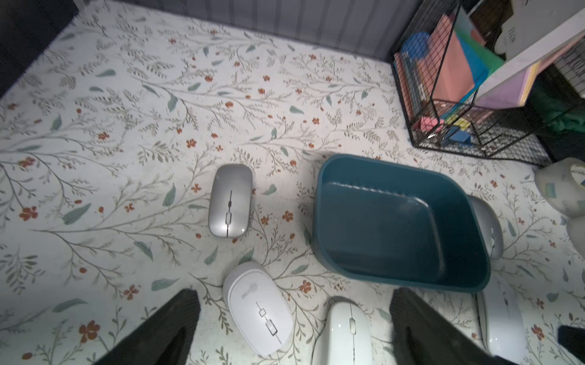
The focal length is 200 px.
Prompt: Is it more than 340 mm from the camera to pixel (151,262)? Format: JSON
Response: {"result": false}

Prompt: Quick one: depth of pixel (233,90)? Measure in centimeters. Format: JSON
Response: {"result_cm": 41.0}

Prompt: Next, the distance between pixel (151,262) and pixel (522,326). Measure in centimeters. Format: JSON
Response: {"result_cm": 51.4}

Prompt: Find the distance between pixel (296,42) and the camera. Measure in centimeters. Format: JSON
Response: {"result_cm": 51.9}

